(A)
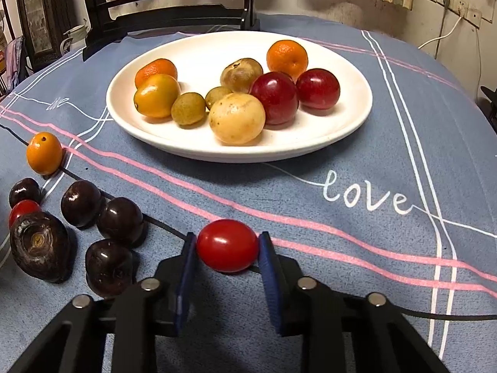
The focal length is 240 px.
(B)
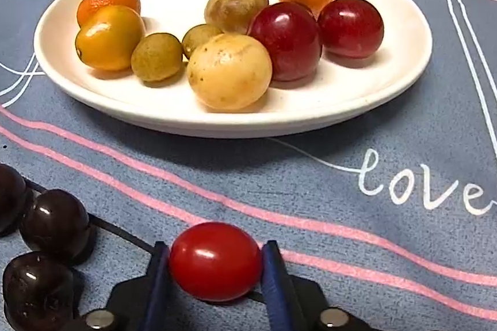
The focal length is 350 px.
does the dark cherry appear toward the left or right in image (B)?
left
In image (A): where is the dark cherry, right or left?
left
